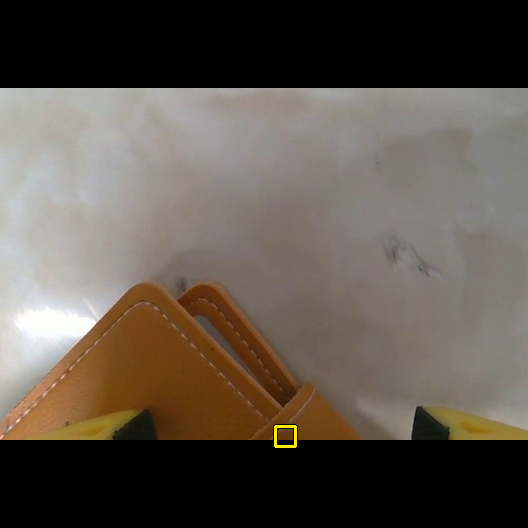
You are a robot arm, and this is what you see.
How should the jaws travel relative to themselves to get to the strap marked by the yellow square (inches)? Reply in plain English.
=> Shift 0.0in right, 0.0in down and 0.1in back.
